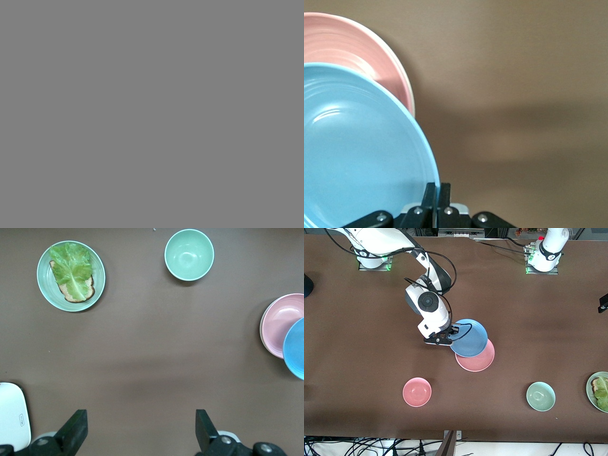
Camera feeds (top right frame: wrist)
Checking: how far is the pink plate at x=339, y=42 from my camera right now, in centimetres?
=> 22.4 cm
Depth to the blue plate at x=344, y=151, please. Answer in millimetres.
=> 176 mm
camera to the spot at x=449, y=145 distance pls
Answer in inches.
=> 9.6 in
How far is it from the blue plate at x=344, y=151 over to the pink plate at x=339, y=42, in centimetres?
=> 12.4 cm
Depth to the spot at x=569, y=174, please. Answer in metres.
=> 0.232 m
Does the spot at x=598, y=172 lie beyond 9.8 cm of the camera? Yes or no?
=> Yes
